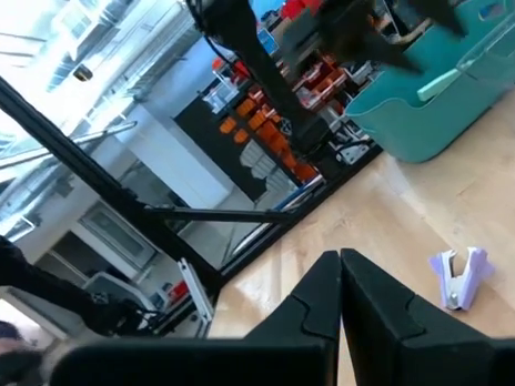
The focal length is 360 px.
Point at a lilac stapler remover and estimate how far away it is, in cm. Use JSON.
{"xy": [460, 286], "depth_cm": 29.8}
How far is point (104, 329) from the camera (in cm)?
82.3
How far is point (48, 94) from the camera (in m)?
4.00
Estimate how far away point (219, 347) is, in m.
0.04
